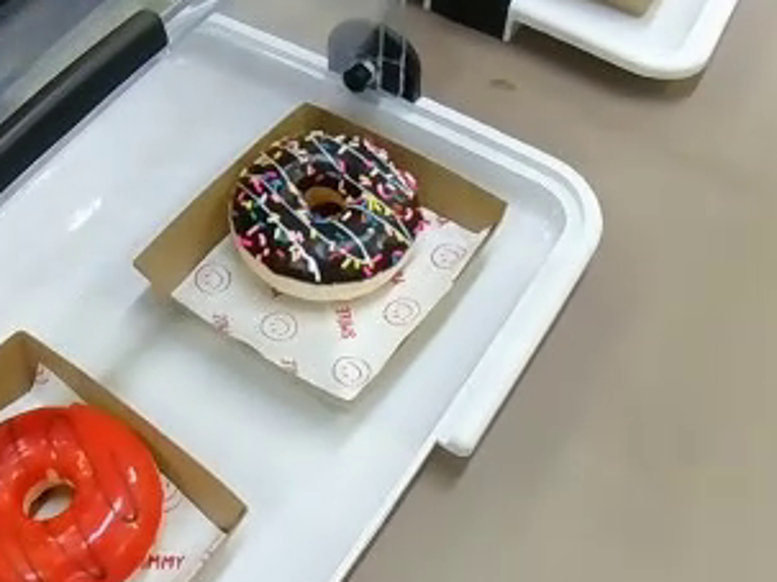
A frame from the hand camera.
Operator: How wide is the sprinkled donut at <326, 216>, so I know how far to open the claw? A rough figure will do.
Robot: Approximately 4 in.
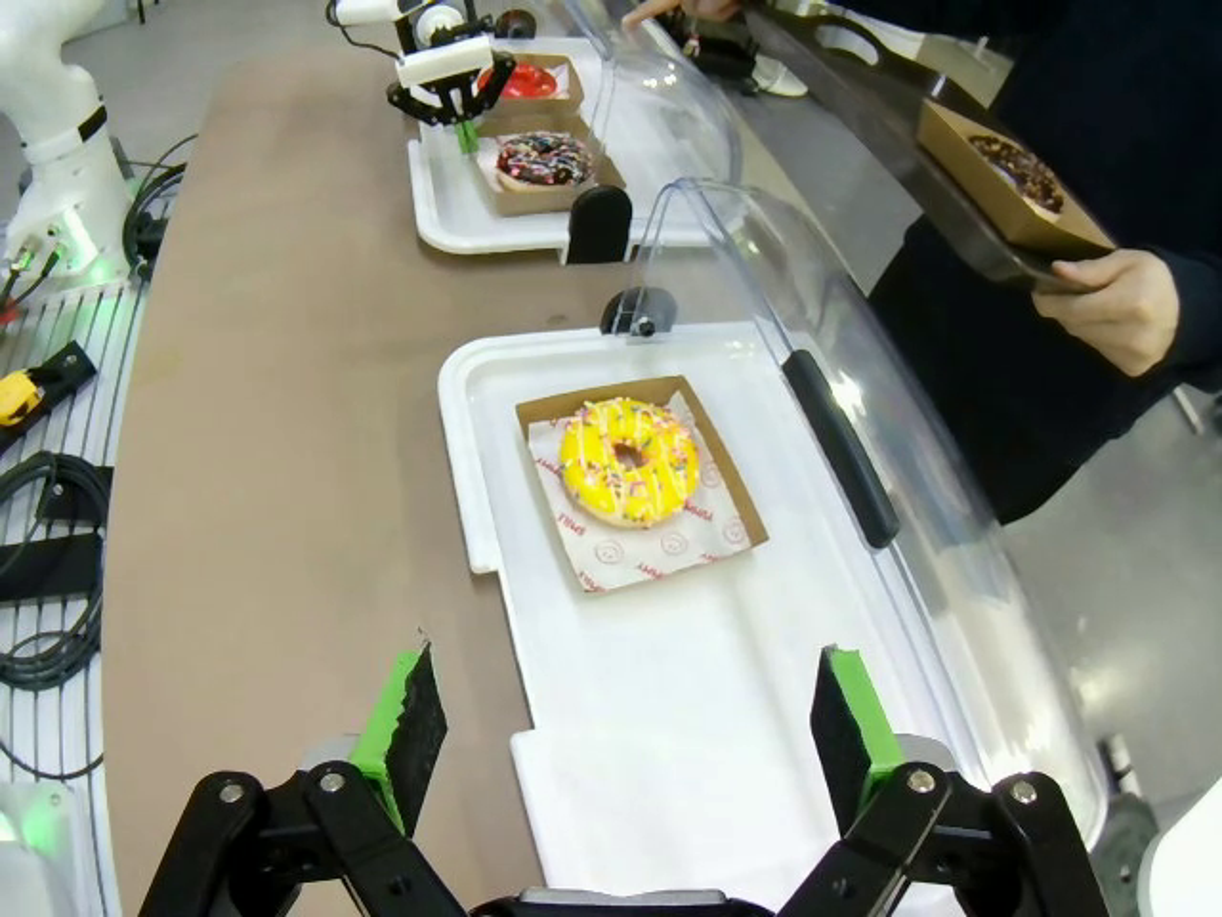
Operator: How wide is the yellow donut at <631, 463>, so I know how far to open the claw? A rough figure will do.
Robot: Approximately 4 in.
